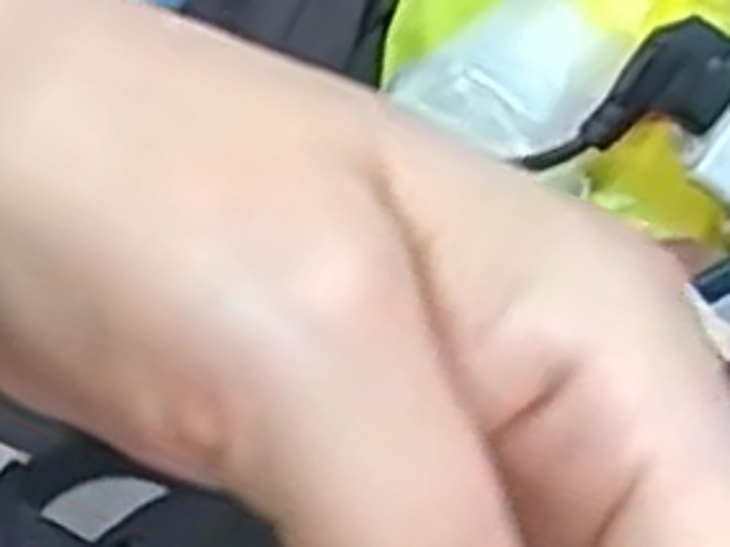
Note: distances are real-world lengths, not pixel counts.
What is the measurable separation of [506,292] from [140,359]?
0.117 feet

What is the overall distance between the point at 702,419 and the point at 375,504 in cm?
3.6

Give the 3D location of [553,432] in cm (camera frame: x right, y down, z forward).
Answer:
(1.9, 1.6, 16.8)

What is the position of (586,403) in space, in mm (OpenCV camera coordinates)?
(22, 13, 166)

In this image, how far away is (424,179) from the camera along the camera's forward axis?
16.6 centimetres

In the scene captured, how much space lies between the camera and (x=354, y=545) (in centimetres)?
15.6

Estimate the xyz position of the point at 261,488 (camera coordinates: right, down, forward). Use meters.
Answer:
(-0.010, 0.020, 0.160)

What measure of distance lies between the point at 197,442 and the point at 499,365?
0.099 feet

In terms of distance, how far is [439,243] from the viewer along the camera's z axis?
0.164 m

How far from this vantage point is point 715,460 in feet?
0.546

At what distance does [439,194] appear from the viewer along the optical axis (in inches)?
6.49

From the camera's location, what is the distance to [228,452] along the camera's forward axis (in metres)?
0.159

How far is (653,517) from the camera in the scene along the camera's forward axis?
16.5 centimetres

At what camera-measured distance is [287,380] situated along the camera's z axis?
151 mm

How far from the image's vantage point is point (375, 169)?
0.165 metres

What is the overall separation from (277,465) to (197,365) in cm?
1.2

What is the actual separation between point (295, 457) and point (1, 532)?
458mm
